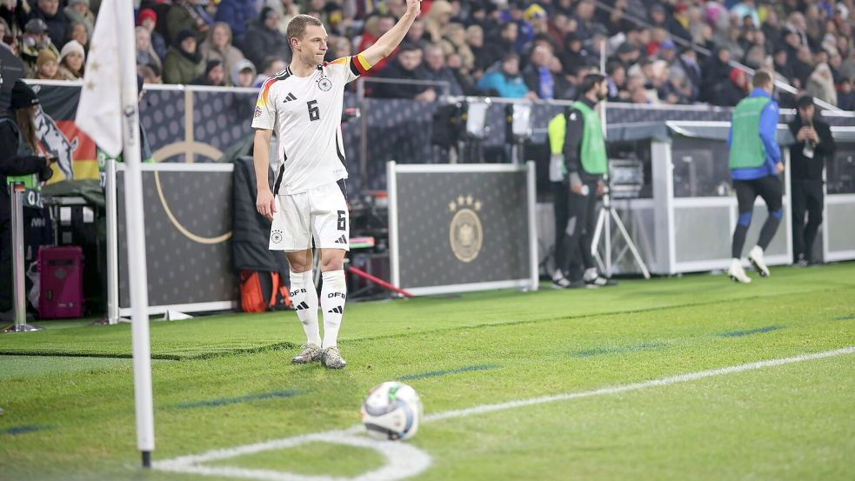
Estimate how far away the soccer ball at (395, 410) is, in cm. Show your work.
Edge pixels: (361, 410), (422, 410)
True size ≈ 24.6 cm
Size in the image = 422 − 361 = 61 px
Focal length ≈ 1180 px
Distance = focal length × true size / size in the image = 1180 × 24.6 / 61 = 475.9 cm
